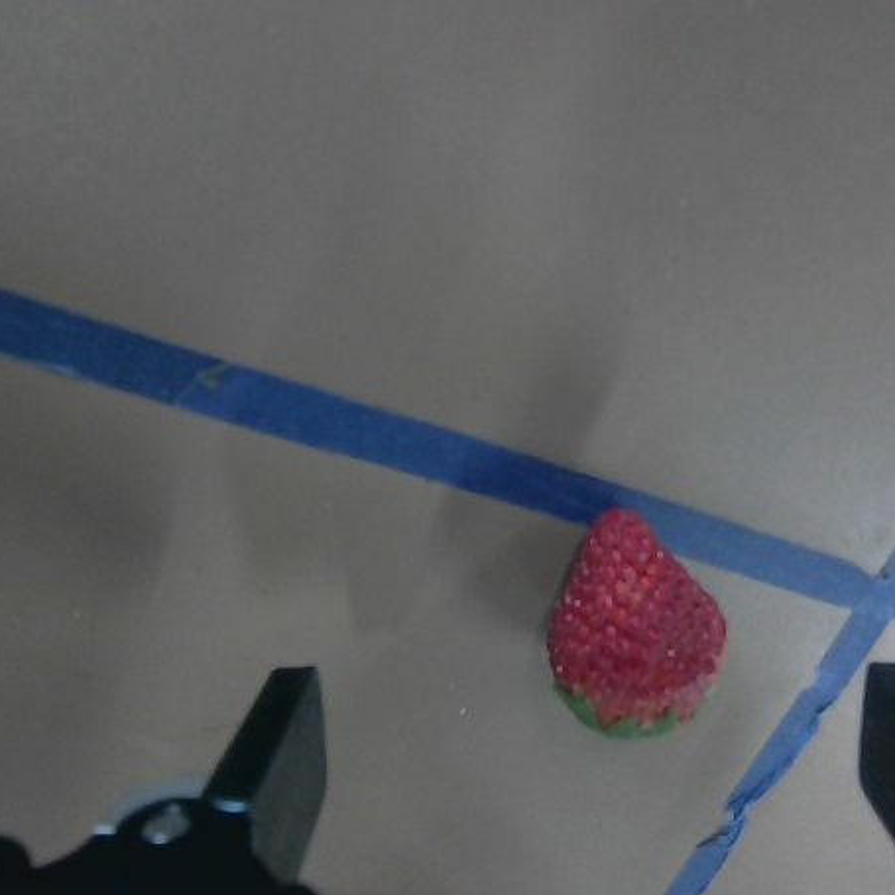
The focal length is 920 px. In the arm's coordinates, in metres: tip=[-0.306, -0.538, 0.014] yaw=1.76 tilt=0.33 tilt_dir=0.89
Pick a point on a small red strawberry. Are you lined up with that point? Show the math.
Small red strawberry: at (636, 644)
Going straight down, the gripper lands at: (589, 692)
Offset right in the picture ≈ 0.006 m
Offset up in the picture ≈ 0.011 m
Picture right, in the arm's axes = (cos(yaw), sin(yaw)) = (cos(1.76), sin(1.76)) = (-0.188, 0.982)
Picture up, in the arm's axes = (-sin(yaw), cos(yaw)) = (-0.982, -0.188)
Move = offset right × picture right + offset up × picture up = 0.006 × (-0.188, 0.982) + 0.011 × (-0.982, -0.188) = (-0.012, 0.004) m
Target = tip + move = (-0.306, -0.538) + (-0.012, 0.004) = (-0.318, -0.534) m
Length of the move = √((-0.012)² + 0.004²) = 0.013 m
Lined up (within 0.02 m)? 0.013 < 0.02, so yes
